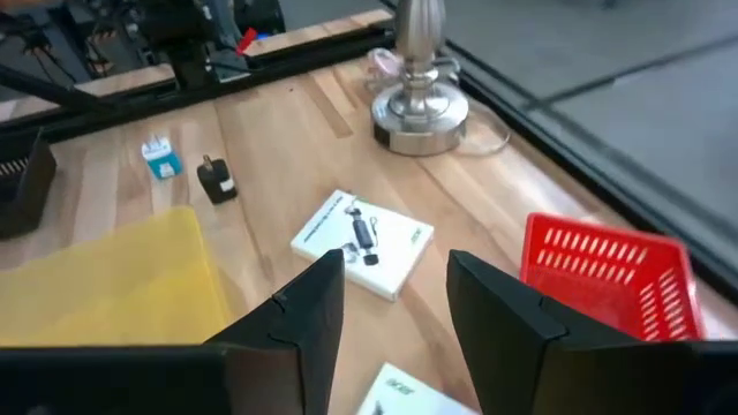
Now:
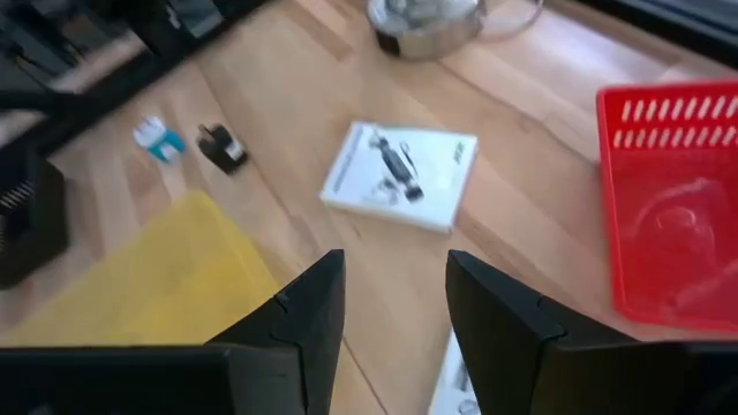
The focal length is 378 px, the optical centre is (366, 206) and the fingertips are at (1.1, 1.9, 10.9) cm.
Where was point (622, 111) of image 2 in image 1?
[545, 234]
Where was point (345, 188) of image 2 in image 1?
[313, 241]
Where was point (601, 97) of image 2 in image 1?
[531, 218]
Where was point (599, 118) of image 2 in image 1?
[526, 234]
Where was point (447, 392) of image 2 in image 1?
out of view
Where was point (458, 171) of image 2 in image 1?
[412, 250]
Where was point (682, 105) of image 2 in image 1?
[588, 241]
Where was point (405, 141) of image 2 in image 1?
[375, 215]
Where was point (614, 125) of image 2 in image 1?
[538, 243]
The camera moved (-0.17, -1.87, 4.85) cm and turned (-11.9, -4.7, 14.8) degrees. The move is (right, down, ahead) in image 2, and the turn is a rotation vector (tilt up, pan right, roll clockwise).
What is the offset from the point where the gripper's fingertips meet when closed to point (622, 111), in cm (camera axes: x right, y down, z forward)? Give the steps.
Match in image 1: (545, 234)
Lens distortion: small
Without the rotation = (545, 234) rotated by (11.9, 4.7, -14.8) degrees = (579, 101)
Shift in x = 579 - 622 = -43 px
Pixels from centre = 579 - 366 = 213 px
Depth = (focal length * move right - pixels from centre * move ahead) / shift = (378 * (-0.17) - 213 * 4.85) / (-43) = (-64.26 - 1033.05) / (-43) = -1097.31 / (-43) = 25.5 cm
Right of the camera ≈ 17.4 cm
Down from the camera ≈ -6.5 cm
Offset = (right, down, depth) - fingertips = (17.4, -6.5, 25.5) - (1.1, 1.9, 10.9) = (16.3, -8.4, 14.6) cm
Would closing now pinch that exact spot? no
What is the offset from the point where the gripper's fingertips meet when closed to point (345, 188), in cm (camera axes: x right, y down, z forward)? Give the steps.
Match in image 1: (313, 241)
Lens distortion: small
Without the rotation = (313, 241) rotated by (11.9, 4.7, -14.8) degrees = (345, 171)
Shift in y = 171 - 188 = -17 px
Pixels from centre = 171 - 206 = -35 px
Depth = (focal length * move down - pixels from centre * move ahead) / shift = (378 * (-1.87) - (-35) * 4.85) / (-17) = (-706.86 - (-169.75)) / (-17) = -537.11 / (-17) = 31.6 cm
Right of the camera = (x - centre x) * depth / focal length = (345 - 366) * 31.6 / 378 = -1.8 cm
Down from the camera = (y - centre y) * depth / focal length = (188 - 206) * 31.6 / 378 = -1.5 cm
Offset = (right, down, depth) - fingertips = (-1.8, -1.5, 31.6) - (1.1, 1.9, 10.9) = (-2.9, -3.4, 20.7) cm
Would closing now pinch that exact spot? no
